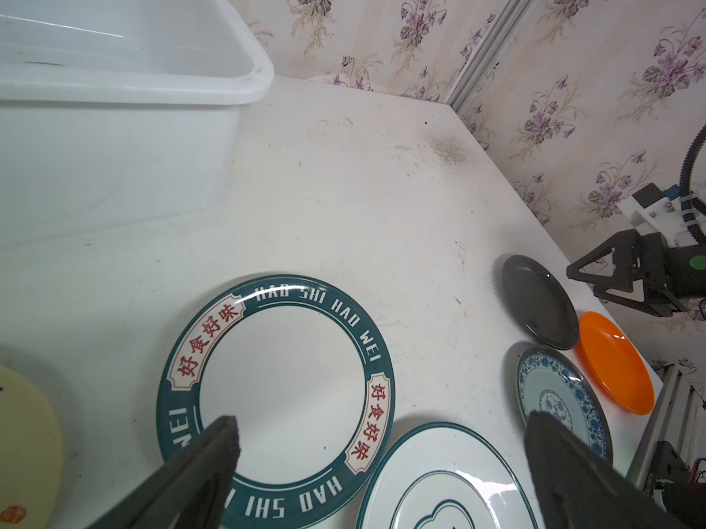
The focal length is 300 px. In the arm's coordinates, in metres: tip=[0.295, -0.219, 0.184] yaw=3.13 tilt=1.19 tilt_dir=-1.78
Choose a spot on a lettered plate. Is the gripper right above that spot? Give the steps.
Lettered plate: at (277, 359)
Where the gripper would land: (287, 477)
Offset right in the picture ≈ -0.024 m
Offset up in the picture ≈ 0.078 m
Picture right, in the arm's axes = (cos(yaw), sin(yaw)) = (cos(3.13), sin(3.13)) = (-1.000, 0.012)
Picture up, in the arm's axes = (-sin(yaw), cos(yaw)) = (-0.012, -1.000)
Move = offset right × picture right + offset up × picture up = -0.024 × (-1.000, 0.012) + 0.078 × (-0.012, -1.000) = (0.023, -0.078) m
Target = tip + move = (0.295, -0.219) + (0.023, -0.078) = (0.318, -0.297) m
Length of the move = √(0.023² + (-0.078)²) = 0.081 m
Lined up (within 0.02 m)? 0.081 ≥ 0.02, so no
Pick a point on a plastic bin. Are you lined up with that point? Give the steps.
Plastic bin: at (110, 87)
Where the gripper would land: (287, 477)
Offset right in the picture ≈ -0.143 m
Offset up in the picture ≈ 0.138 m
Picture right, in the arm's axes = (cos(yaw), sin(yaw)) = (cos(3.13), sin(3.13)) = (-1.000, 0.012)
Picture up, in the arm's axes = (-sin(yaw), cos(yaw)) = (-0.012, -1.000)
Move = offset right × picture right + offset up × picture up = -0.143 × (-1.000, 0.012) + 0.138 × (-0.012, -1.000) = (0.141, -0.140) m
Target = tip + move = (0.295, -0.219) + (0.141, -0.140) = (0.436, -0.359) m
Length of the move = √(0.141² + (-0.140)²) = 0.199 m
Lined up (within 0.02 m)? 0.199 ≥ 0.02, so no
